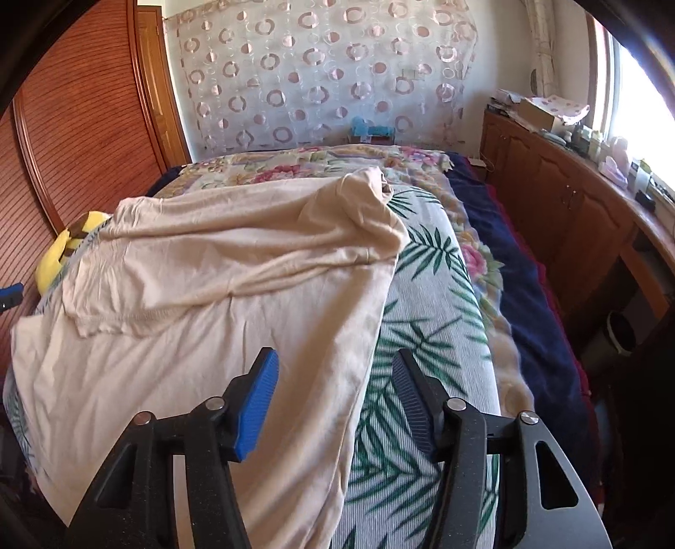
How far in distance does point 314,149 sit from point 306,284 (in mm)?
1198

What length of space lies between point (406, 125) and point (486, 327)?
1659mm

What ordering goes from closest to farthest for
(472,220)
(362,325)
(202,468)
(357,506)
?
(202,468), (357,506), (362,325), (472,220)

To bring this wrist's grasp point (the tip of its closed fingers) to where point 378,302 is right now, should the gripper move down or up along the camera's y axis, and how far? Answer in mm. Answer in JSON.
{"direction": "up", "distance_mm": 25}

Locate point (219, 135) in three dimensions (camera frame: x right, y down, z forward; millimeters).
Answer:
(-941, -1231, 1694)

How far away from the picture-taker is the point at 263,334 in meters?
0.21

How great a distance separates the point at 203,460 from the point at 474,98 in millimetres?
2187

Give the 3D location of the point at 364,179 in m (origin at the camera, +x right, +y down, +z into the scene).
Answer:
(0.028, -0.110, 0.247)

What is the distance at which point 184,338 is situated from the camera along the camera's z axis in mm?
208

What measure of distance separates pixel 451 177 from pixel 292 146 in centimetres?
130.8

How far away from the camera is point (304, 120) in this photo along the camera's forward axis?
1.61 metres

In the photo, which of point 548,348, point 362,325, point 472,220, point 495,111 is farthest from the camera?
point 495,111

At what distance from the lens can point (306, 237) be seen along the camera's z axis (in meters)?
0.26

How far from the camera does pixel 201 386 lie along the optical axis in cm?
17.3

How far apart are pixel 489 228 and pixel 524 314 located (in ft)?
1.09

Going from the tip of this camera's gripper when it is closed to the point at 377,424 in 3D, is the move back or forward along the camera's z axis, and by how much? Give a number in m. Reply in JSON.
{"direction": "forward", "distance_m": 0.045}

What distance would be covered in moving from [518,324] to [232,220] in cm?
60.6

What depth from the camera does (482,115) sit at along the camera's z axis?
56.04 inches

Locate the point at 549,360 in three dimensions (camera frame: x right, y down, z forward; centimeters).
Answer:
(47.3, 15.9, 42.1)

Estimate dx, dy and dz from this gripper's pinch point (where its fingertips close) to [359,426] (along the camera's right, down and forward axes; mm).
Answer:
(16, 65, 44)

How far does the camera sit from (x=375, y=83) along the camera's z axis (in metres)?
1.38

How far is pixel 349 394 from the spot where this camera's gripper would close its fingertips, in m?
0.04

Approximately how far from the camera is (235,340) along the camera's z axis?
206 millimetres

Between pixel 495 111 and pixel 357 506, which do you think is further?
pixel 495 111

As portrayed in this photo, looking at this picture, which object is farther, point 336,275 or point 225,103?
point 225,103

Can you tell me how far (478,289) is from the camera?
574 millimetres

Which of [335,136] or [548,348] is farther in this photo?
[335,136]
